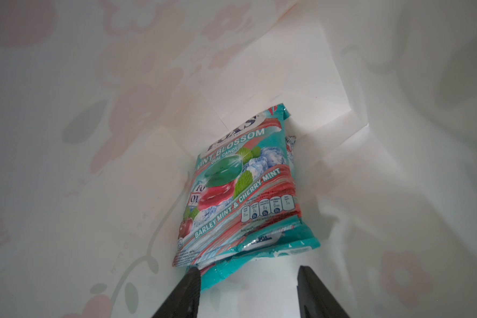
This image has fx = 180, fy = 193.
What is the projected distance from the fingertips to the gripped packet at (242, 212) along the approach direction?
7 cm.
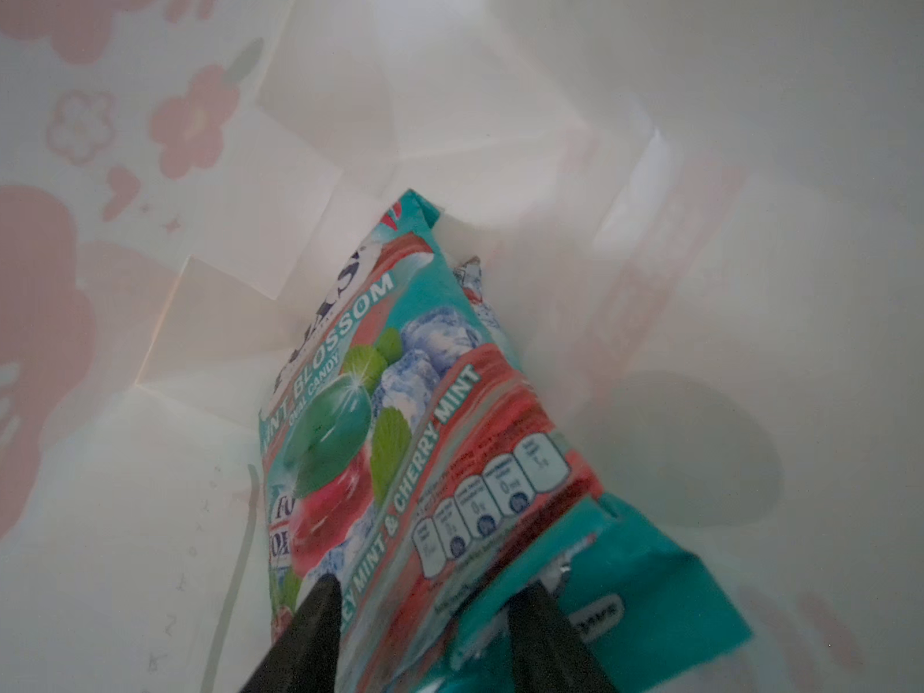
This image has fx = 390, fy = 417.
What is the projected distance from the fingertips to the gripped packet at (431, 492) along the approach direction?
2 cm.
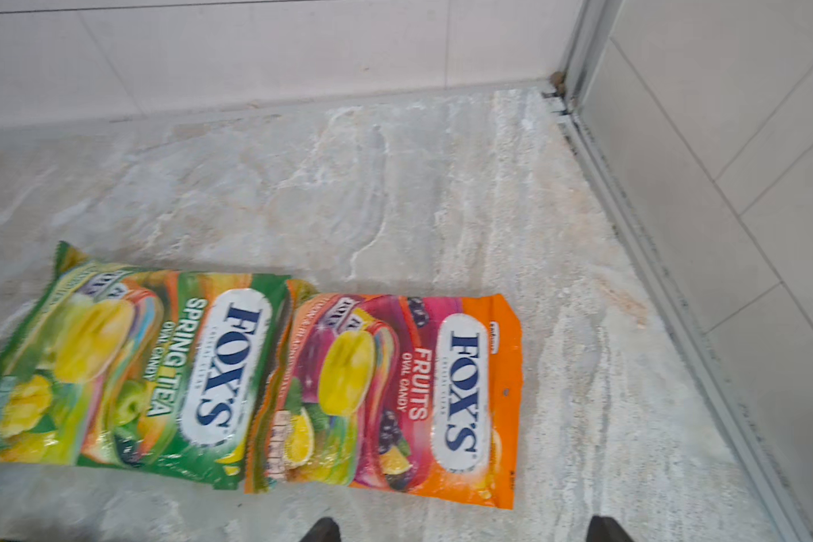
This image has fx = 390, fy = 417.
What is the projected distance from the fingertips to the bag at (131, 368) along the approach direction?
13 cm.
